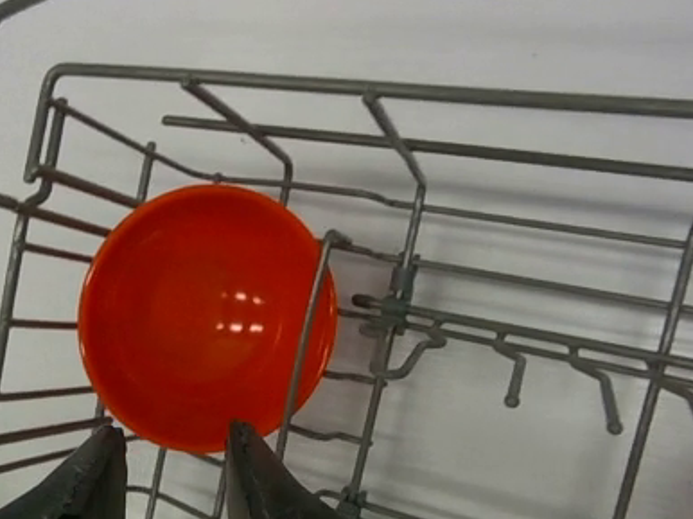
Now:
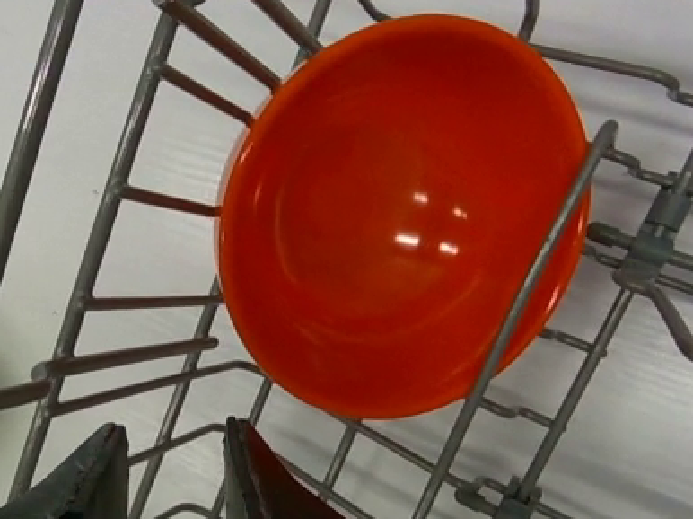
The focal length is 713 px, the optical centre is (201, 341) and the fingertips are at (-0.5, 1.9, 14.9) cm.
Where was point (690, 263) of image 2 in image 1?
[420, 312]
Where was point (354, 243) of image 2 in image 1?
[187, 333]
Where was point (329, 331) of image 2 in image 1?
[178, 396]
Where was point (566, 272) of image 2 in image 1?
[329, 328]
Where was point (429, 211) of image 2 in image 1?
[236, 305]
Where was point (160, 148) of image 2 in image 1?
[34, 294]
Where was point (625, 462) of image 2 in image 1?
[428, 461]
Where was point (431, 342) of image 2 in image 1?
[254, 391]
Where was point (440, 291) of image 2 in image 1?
[255, 357]
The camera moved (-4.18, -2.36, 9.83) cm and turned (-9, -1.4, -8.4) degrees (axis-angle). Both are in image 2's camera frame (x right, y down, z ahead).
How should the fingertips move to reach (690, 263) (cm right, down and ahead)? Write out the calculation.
Same point in image 1: (420, 312)
Lens distortion: small
Corrected for the turn = (420, 312) rotated by (9, 1.4, 8.4) degrees = (453, 233)
Disparity in x = 453 - 690 = -237 px
Pixels from centre = 453 - 201 = 252 px
Depth = (focal length × move right - pixels from centre × move ahead) / disparity = (713 × (-4.18) - 252 × 9.83) / (-237) = (-2980.34 - 2477.16) / (-237) = -5457.5 / (-237) = 23.0 cm
Right of the camera ≈ 16.0 cm
Down from the camera ≈ -2.6 cm
From the fingertips = (right, down, depth) - fingertips = (16.0, -2.6, 23.0) - (-0.5, 1.9, 14.9) = (16.5, -4.5, 8.1) cm
Between the fingers? no
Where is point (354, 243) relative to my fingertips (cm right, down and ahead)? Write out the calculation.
Same point in image 1: (187, 333)
Lens distortion: small
Corrected for the turn = (187, 333) rotated by (9, 1.4, 8.4) degrees = (214, 220)
Disparity in x = 214 - 354 = -140 px
Pixels from centre = 214 - 201 = 13 px
Depth = (focal length × move right - pixels from centre × move ahead) / disparity = (713 × (-4.18) - 13 × 9.83) / (-140) = (-2980.34 - 127.79) / (-140) = -3108.13 / (-140) = 22.2 cm
Right of the camera = (x - centre x) × depth / focal length = (354 - 201) × 22.2 / 713 = 4.8 cm
Down from the camera = (y - centre y) × depth / focal length = (243 - 341) × 22.2 / 713 = -3.1 cm
From the fingertips = (right, down, depth) - fingertips = (4.8, -3.1, 22.2) - (-0.5, 1.9, 14.9) = (5.3, -5.0, 7.3) cm
Between the fingers? no
